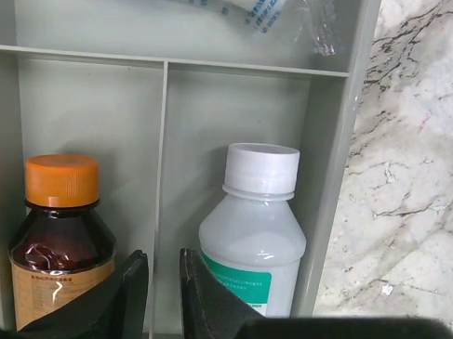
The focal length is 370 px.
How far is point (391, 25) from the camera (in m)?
0.157
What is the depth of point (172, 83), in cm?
16.2
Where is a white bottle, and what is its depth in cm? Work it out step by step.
Pixel: (253, 240)
Edges: (208, 215), (304, 238)
Span in pixels = √((304 - 208)² + (238 - 215)²) = 99 px
Real span ≈ 4.0 cm
Depth = focal length × real span / span in pixels = 370 × 4.0 / 99 = 14.9 cm
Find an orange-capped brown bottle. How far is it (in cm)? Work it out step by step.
Pixel: (62, 248)
Edges: (11, 244), (112, 235)
Span in pixels = √((112 - 11)² + (244 - 235)²) = 101 px
Real span ≈ 4.0 cm
Depth = focal length × real span / span in pixels = 370 × 4.0 / 101 = 14.7 cm
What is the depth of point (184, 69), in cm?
15.7
